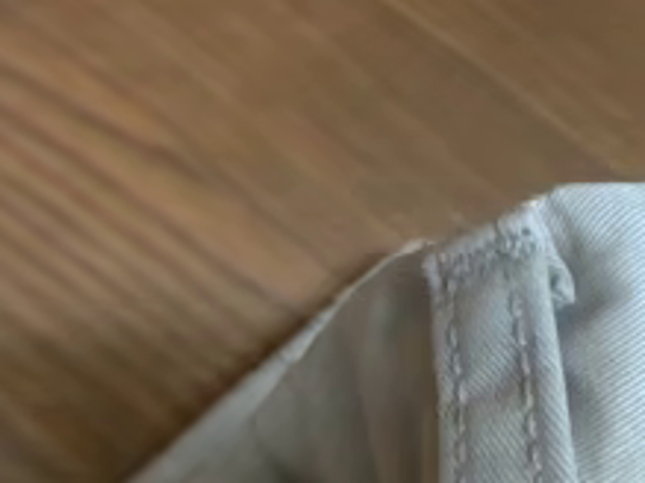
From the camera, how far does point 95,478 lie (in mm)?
254

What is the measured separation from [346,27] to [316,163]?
48mm

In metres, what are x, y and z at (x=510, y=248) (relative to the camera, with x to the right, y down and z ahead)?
(0.017, 0.001, 0.087)

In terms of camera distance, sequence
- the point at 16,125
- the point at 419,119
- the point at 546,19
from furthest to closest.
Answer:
the point at 546,19 > the point at 419,119 > the point at 16,125

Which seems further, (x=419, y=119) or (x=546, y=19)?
(x=546, y=19)

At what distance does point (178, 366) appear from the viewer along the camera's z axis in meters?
0.266

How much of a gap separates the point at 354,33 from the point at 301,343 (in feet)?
0.339

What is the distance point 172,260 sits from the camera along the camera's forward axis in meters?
0.276

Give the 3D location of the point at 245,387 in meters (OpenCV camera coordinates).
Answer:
(-0.019, 0.039, 0.264)

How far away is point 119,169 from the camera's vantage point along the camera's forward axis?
11.11 inches

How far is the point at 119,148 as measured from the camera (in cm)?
28.4

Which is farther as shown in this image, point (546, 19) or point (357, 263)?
point (546, 19)

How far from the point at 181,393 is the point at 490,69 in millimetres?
141

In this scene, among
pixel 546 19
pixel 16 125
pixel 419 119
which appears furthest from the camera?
pixel 546 19

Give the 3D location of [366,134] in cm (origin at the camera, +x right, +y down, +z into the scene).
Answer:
(1.5, -3.3, 29.8)

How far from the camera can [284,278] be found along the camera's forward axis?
10.98 inches

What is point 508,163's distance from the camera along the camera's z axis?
0.303m

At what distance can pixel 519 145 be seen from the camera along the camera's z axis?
306mm

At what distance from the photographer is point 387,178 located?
294 millimetres

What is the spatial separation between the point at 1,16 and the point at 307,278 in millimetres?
111

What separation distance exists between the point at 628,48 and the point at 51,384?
21.3 cm

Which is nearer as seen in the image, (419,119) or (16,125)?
(16,125)
